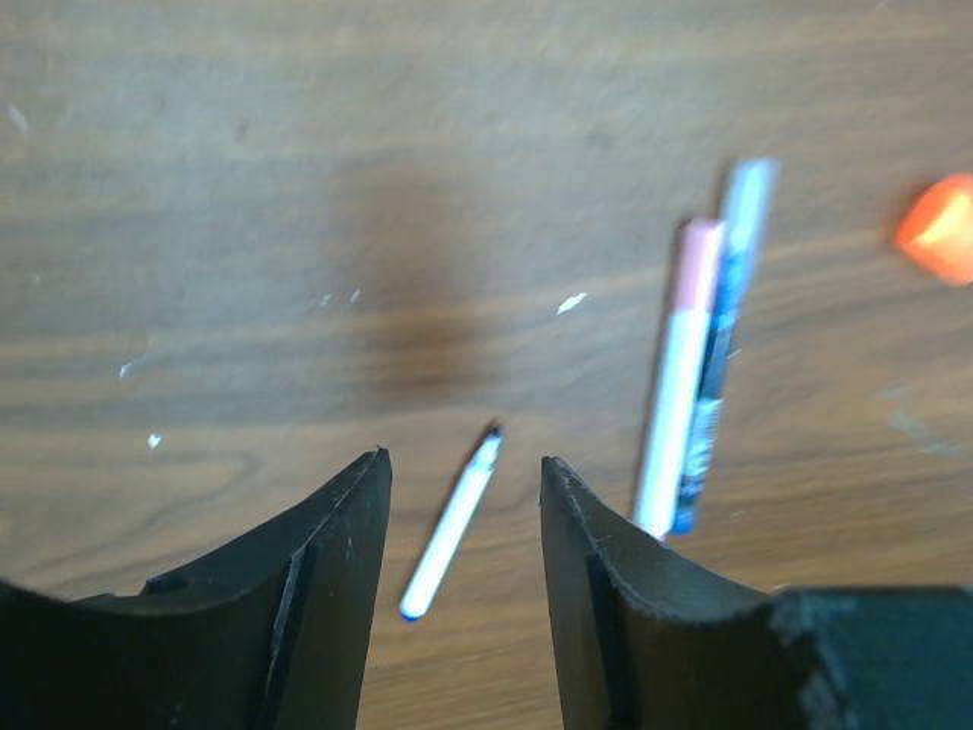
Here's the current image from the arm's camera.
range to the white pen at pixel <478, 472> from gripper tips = 6.9 cm
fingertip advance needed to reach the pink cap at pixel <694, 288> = 7.4 cm
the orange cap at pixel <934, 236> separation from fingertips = 18.3 cm
